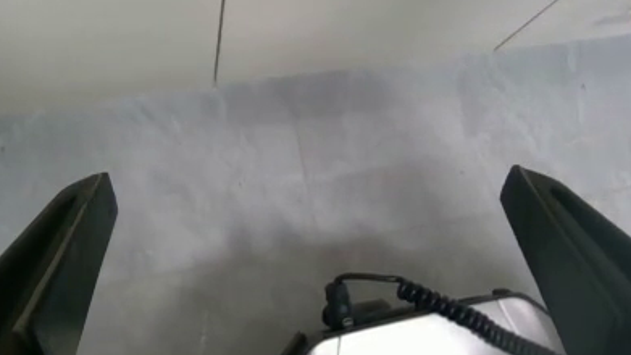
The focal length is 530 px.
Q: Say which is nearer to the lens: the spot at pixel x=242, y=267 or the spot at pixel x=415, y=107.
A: The nearer one is the spot at pixel x=242, y=267.
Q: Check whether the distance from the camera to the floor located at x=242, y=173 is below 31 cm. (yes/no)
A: No
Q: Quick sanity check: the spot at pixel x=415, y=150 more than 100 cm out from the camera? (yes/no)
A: No
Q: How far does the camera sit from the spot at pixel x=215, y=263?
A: 65.8 cm, roughly.
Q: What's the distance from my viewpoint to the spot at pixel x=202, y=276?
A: The spot at pixel x=202, y=276 sits about 65.1 cm away.
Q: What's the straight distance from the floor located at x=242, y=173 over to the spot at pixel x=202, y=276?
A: It's about 14.3 cm.
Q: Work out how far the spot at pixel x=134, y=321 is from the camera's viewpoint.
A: It's 62.5 cm away.
